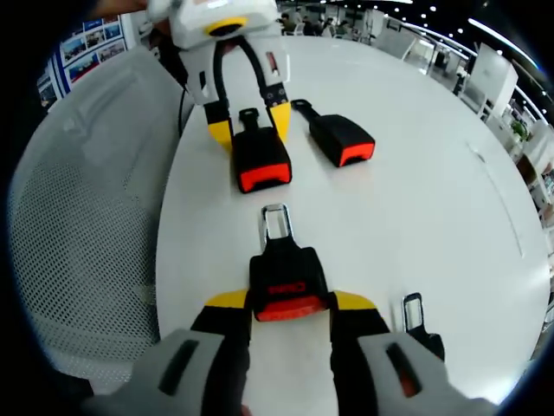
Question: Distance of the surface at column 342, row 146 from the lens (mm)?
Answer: 161 mm

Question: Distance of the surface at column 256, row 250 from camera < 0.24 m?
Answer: Yep

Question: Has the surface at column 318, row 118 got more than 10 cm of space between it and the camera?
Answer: Yep

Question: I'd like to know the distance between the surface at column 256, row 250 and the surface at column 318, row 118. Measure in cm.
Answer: 16.3 cm

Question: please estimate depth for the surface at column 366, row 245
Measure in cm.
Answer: 14.2 cm

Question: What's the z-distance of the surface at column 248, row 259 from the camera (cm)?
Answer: 14.0 cm

